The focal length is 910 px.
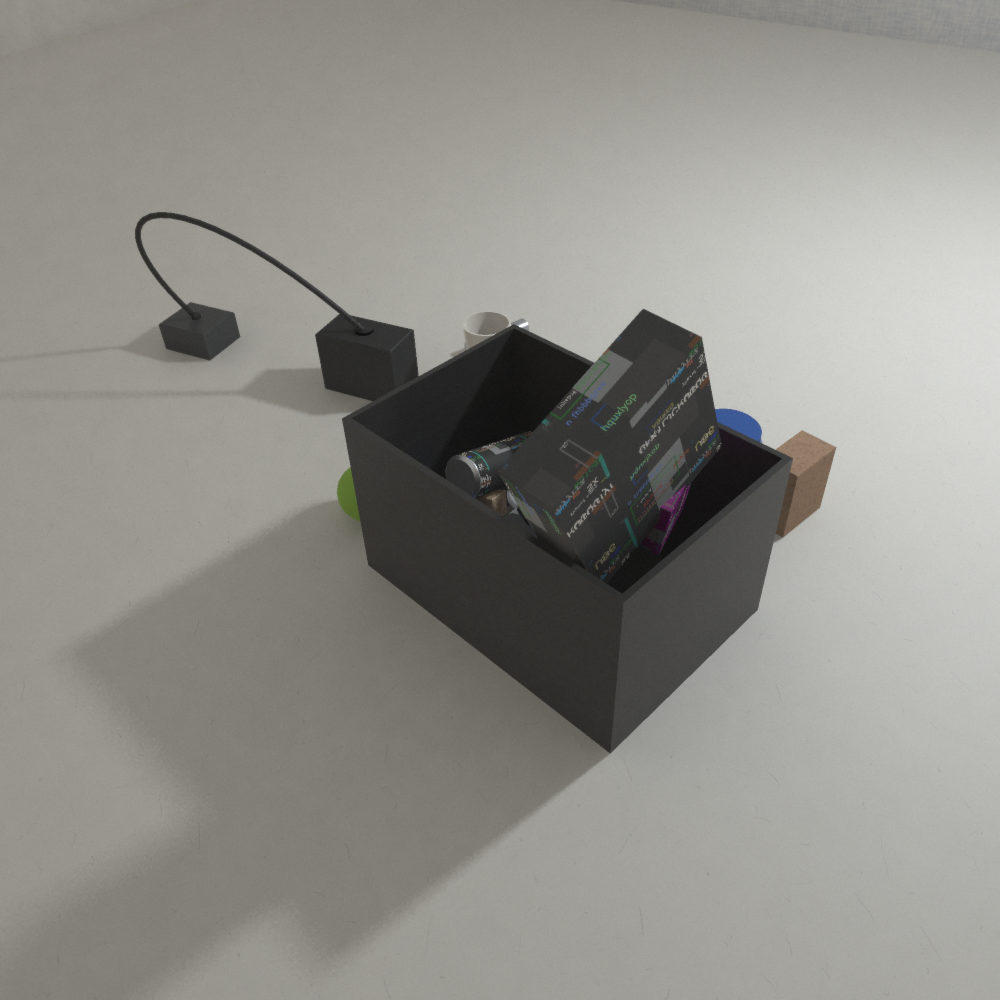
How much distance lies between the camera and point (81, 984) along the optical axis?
0.746m

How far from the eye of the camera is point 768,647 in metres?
0.988

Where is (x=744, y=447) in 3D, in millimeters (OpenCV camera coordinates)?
(246, -53, 912)

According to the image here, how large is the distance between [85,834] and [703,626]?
0.626m

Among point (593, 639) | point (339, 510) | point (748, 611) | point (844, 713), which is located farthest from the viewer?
point (339, 510)

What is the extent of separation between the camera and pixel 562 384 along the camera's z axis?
1.070 meters

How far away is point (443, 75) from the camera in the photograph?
8.363 feet

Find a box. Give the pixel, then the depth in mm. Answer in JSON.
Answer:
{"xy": [618, 446], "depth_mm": 731}

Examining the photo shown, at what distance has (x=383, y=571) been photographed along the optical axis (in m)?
1.077

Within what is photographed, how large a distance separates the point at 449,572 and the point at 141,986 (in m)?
0.454

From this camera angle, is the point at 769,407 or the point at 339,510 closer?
the point at 339,510

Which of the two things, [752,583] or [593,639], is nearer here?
[593,639]

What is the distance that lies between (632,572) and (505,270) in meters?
0.790

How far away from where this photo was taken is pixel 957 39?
102.00 inches

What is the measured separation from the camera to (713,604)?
0.912 meters

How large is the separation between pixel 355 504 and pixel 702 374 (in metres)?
0.502

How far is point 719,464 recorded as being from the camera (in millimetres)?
949

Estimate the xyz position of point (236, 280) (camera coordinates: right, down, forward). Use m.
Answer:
(-0.484, -0.403, 1.665)
